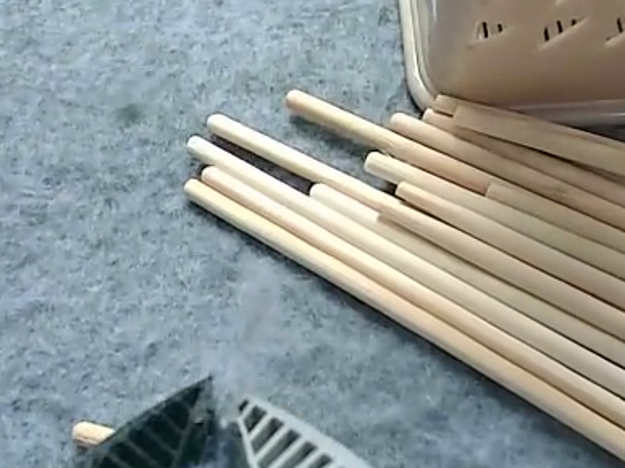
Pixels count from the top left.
front-most of the chopsticks at (514, 267), point (157, 57) = the chopsticks at (514, 267)
point (514, 238) depth value = 7.1 inches
shallower of point (49, 13) and point (7, 194) = point (7, 194)
point (540, 155) depth value = 7.7 inches
lens-to-point (26, 267) distance = 7.5 inches
point (134, 129) observed depth = 8.3 inches
